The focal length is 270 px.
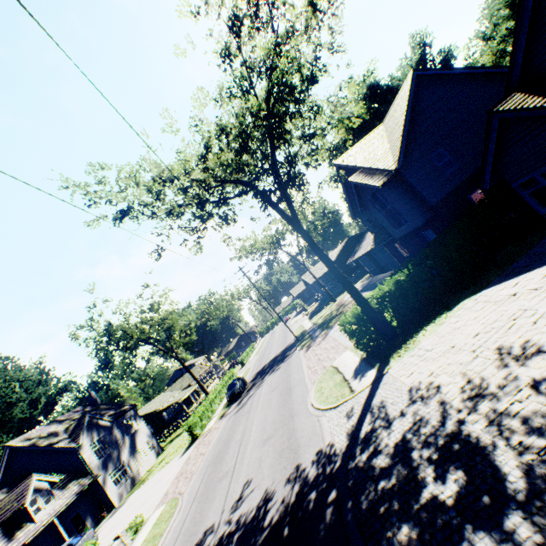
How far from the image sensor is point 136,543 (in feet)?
45.9

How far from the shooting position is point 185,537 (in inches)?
437

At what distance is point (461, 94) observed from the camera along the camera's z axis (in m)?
18.4

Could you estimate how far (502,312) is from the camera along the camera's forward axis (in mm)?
8938

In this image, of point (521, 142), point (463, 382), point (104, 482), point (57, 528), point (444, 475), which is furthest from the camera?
point (104, 482)

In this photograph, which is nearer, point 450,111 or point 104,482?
point 450,111

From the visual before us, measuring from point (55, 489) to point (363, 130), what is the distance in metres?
64.7

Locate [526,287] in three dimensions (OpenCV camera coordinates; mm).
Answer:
(8505, 500, 9148)

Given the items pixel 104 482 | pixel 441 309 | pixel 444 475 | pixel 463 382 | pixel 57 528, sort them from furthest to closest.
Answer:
1. pixel 104 482
2. pixel 57 528
3. pixel 441 309
4. pixel 463 382
5. pixel 444 475

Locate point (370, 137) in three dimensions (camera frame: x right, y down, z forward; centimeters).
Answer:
(826, -1144, 2309)

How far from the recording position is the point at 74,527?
23109 mm

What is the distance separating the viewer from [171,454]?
97.0 ft

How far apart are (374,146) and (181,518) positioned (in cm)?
2645

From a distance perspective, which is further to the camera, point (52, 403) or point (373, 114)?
point (52, 403)

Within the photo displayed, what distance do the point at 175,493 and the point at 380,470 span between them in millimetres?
15721

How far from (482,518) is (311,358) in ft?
56.5

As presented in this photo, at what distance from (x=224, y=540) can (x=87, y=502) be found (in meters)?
25.7

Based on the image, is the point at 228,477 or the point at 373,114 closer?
the point at 228,477

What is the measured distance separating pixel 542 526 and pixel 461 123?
70.9ft

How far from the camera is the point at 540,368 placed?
6109mm

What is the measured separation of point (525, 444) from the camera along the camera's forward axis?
195 inches

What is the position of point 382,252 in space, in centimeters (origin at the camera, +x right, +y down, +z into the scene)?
(1165, -213, 2902)

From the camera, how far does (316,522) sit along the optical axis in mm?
6816
